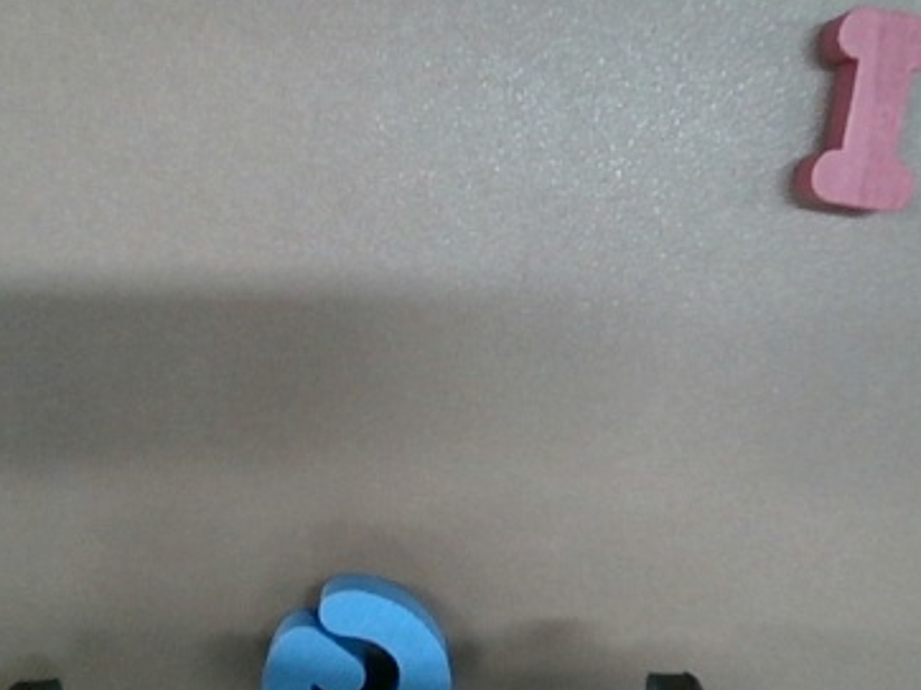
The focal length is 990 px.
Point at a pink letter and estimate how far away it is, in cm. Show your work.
Location: (879, 49)
Edges: (851, 207), (887, 12)
Size in pixels = sqrt((887 - 851)^2 + (207 - 12)^2) = 198 px
Real size ≈ 3.2 cm
Depth = focal length * real size / size in pixels = 990 * 3.2 / 198 = 16.0 cm
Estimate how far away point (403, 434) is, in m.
0.171
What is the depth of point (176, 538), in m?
0.171
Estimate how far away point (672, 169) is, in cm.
16.7
